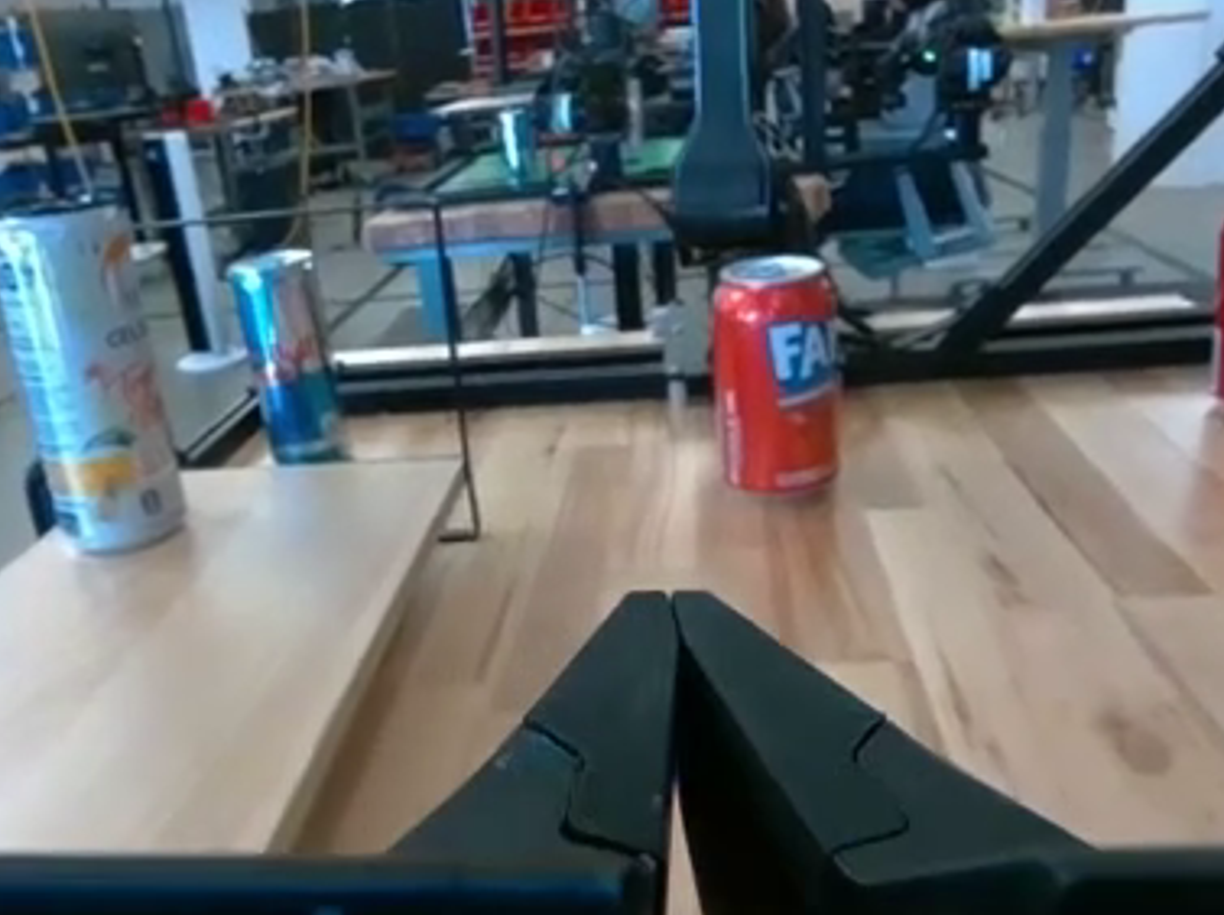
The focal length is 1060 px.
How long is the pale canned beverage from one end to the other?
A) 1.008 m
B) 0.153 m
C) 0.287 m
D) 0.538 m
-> B
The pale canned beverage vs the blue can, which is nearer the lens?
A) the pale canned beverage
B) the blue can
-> A
